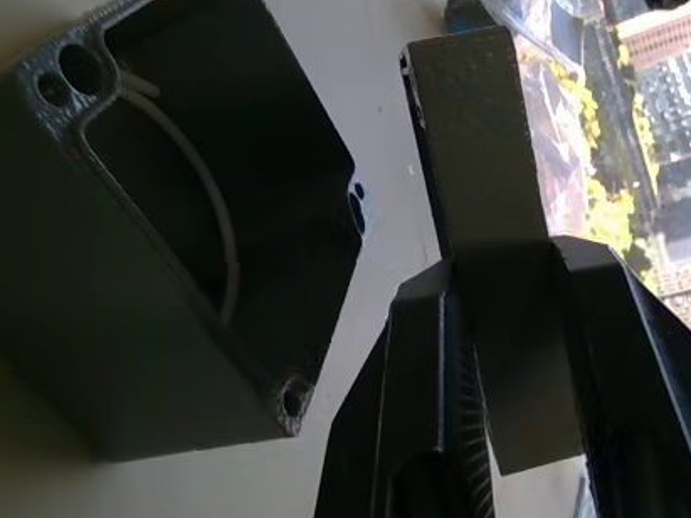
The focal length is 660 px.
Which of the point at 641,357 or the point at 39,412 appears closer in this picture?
the point at 641,357

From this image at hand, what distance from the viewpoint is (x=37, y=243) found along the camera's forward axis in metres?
0.092

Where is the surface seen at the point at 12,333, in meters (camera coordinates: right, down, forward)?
(-0.049, 0.011, 0.104)

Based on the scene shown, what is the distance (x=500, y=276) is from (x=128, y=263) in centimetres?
5.1

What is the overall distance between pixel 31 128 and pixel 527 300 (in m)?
0.069

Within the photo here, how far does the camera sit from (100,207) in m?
0.087

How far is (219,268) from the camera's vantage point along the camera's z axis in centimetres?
15.9

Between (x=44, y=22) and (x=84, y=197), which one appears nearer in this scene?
(x=84, y=197)

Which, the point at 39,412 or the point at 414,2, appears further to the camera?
the point at 414,2

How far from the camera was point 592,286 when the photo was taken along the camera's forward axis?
0.077m

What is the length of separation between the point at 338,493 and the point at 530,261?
4.4cm

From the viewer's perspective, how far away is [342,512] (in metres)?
0.064

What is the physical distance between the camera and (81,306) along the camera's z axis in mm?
98

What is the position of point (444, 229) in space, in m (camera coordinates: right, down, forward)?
(0.015, -0.004, 0.096)

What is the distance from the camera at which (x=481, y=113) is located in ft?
0.299

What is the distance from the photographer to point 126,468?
126mm

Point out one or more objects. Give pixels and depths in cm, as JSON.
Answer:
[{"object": "lid", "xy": [464, 150], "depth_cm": 9.2}, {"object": "box", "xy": [175, 202], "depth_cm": 15.2}]
